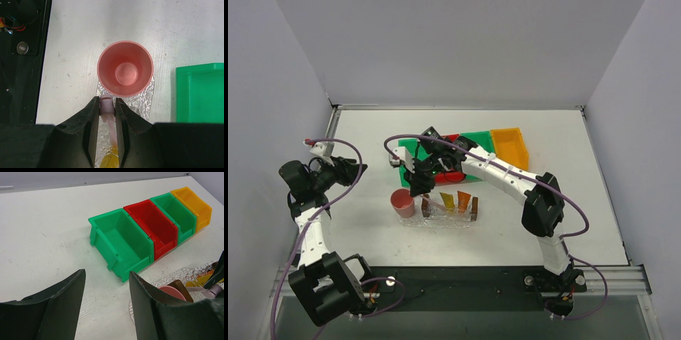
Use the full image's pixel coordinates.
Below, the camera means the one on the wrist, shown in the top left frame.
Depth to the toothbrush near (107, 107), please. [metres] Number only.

0.134

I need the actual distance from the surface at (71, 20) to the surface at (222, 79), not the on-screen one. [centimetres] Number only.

34.2

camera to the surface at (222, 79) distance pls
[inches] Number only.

11.1

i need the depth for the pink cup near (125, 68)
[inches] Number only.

12.0

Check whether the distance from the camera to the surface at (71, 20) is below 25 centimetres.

Nope.

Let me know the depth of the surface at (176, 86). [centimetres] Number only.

27.1

